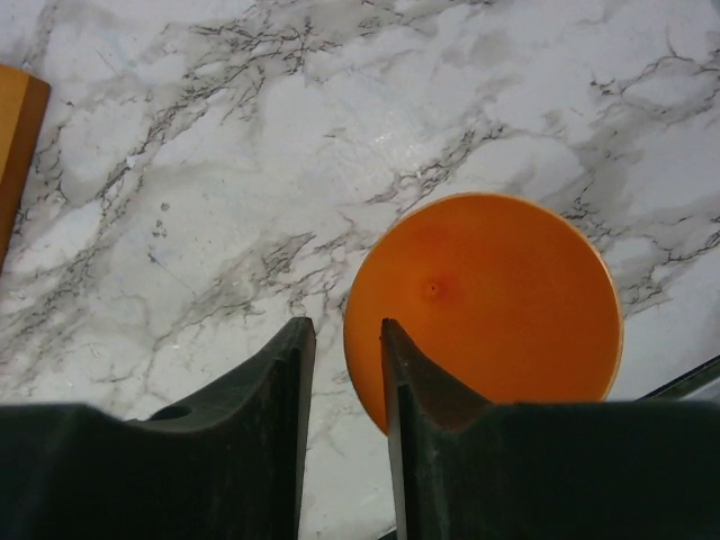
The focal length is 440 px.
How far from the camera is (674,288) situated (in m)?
0.292

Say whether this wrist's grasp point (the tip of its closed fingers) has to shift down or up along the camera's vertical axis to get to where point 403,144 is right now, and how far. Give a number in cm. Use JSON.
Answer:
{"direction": "up", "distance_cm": 10.3}

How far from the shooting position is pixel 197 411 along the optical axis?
7.4 cm

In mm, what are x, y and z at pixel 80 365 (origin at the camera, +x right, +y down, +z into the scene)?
(-197, 64, 303)

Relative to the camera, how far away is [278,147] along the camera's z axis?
289mm

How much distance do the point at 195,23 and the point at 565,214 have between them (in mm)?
272

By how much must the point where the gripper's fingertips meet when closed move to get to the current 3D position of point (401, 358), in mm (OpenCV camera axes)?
(15, 1, -44)

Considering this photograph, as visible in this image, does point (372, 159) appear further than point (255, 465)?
Yes

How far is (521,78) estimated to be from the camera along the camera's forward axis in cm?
28.3

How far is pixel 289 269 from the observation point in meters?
0.295

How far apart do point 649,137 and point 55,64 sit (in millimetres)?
393

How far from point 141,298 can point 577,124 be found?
0.313m

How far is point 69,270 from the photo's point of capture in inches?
11.73

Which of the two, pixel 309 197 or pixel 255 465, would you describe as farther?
pixel 309 197

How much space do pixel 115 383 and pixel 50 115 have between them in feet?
0.609

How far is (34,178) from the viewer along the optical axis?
0.293 meters

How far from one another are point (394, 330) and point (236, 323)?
0.196m

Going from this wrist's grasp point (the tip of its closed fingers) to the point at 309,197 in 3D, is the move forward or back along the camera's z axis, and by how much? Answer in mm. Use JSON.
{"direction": "forward", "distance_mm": 142}

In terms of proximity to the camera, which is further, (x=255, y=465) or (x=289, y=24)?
(x=289, y=24)

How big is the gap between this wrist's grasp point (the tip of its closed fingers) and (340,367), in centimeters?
15.8

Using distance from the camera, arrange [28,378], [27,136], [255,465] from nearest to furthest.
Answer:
1. [255,465]
2. [27,136]
3. [28,378]

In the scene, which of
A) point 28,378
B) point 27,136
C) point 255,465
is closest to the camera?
point 255,465

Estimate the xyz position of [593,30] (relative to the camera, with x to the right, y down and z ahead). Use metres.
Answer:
(0.148, -0.156, 0.280)

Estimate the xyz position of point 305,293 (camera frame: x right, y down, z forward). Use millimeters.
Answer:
(-39, 13, 296)

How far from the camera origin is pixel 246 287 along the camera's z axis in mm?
297

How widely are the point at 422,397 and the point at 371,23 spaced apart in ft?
0.893

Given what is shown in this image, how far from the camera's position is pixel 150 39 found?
0.934 ft
